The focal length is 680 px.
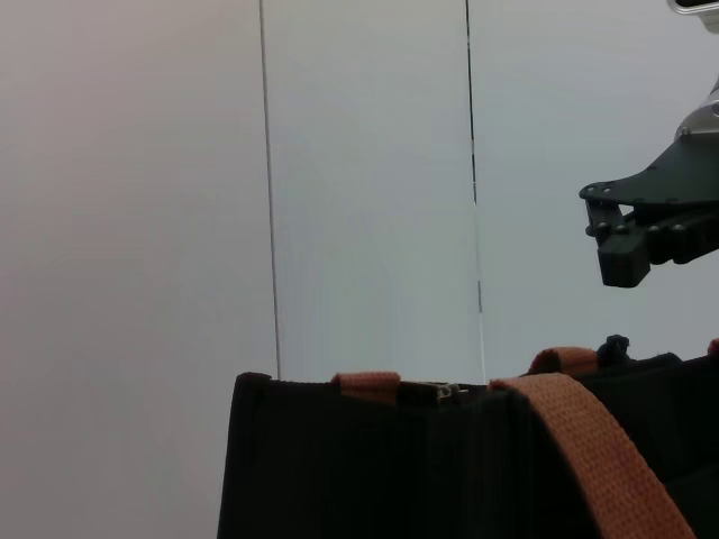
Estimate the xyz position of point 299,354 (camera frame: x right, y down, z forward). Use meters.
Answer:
(-0.056, 0.088, 0.732)

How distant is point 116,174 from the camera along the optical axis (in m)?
0.566

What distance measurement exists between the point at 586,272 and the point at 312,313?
0.387m

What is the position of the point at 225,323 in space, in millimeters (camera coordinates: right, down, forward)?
(-120, 49, 651)

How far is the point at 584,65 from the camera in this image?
88.9 cm

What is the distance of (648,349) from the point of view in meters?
0.866

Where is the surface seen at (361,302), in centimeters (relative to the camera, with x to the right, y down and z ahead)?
(1.1, 3.5, 79.5)

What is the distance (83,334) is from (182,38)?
27.5 cm

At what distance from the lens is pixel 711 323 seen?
82.8 cm

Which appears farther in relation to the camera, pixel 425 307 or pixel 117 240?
pixel 425 307

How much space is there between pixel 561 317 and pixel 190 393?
0.522 m

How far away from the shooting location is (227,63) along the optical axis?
0.656 meters

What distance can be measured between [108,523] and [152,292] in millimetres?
191

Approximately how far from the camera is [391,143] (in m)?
0.858

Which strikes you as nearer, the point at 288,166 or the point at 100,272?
the point at 100,272

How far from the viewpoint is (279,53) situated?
0.728 metres

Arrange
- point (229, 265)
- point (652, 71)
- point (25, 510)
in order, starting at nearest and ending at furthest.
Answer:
point (25, 510), point (229, 265), point (652, 71)

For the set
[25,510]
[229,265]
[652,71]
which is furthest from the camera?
[652,71]

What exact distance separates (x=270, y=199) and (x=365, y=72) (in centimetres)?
23.3

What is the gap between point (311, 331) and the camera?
0.740m

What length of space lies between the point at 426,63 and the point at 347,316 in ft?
1.206

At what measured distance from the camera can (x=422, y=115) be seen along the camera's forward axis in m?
0.903

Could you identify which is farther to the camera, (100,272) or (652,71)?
(652,71)
